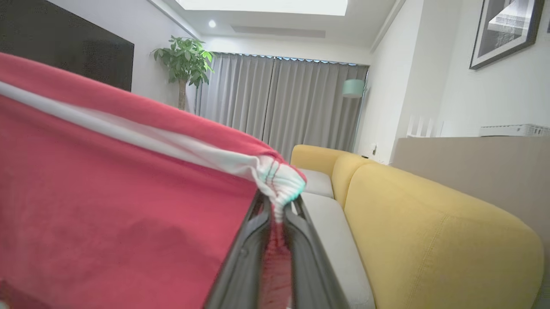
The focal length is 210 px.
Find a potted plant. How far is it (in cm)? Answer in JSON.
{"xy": [184, 60], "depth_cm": 304.1}
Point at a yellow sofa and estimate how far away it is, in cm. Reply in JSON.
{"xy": [429, 228], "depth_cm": 53.3}
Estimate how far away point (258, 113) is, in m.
3.819
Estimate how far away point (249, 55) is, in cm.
370.3
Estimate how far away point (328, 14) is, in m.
2.634
